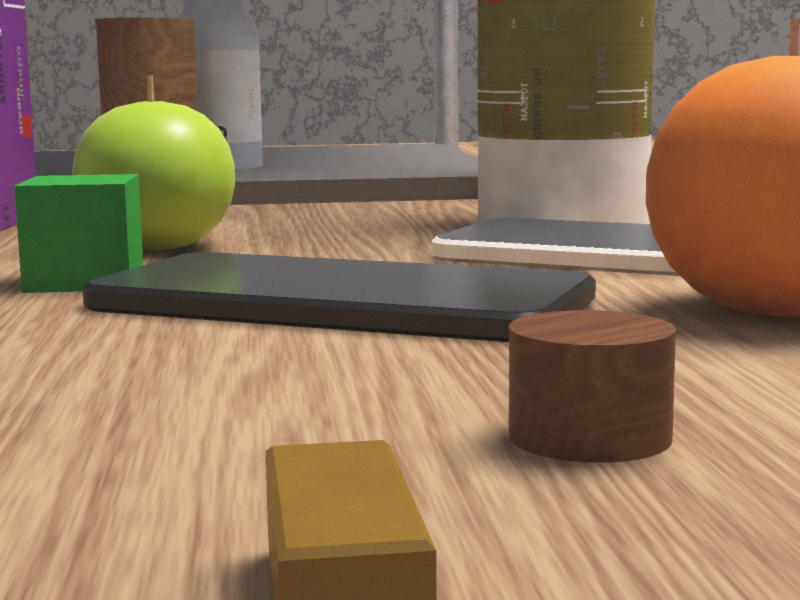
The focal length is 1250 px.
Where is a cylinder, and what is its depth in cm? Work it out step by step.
Pixel: (591, 385)
Opposite edges: (509, 386), (673, 386)
Size in pixels = 673 − 509 = 164 px
Physical size ≈ 3.1 cm
Depth = focal length × physical size ÷ size in pixels = 1250 × 3.1 ÷ 164 = 23.6 cm
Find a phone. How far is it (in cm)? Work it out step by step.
Pixel: (341, 293)
Opposite edges: (86, 283), (582, 308)
Size in pixels = √((582 − 86)² + (308 − 283)²) = 497 px
Physical size ≈ 14.9 cm
Depth = focal length × physical size ÷ size in pixels = 1250 × 14.9 ÷ 497 = 37.5 cm
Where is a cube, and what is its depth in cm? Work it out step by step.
Pixel: (76, 229)
Opposite edges: (18, 236), (140, 229)
Size in pixels = √((140 − 18)² + (236 − 229)²) = 122 px
Physical size ≈ 4.2 cm
Depth = focal length × physical size ÷ size in pixels = 1250 × 4.2 ÷ 122 = 43.0 cm
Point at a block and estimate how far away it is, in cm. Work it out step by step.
Pixel: (345, 525)
Opposite edges: (268, 524), (422, 519)
Size in pixels = √((422 − 268)² + (524 − 519)²) = 154 px
Physical size ≈ 2.0 cm
Depth = focal length × physical size ÷ size in pixels = 1250 × 2.0 ÷ 154 = 16.2 cm
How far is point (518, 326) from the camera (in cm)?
24.5
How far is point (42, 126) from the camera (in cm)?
464.3
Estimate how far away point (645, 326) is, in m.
0.24
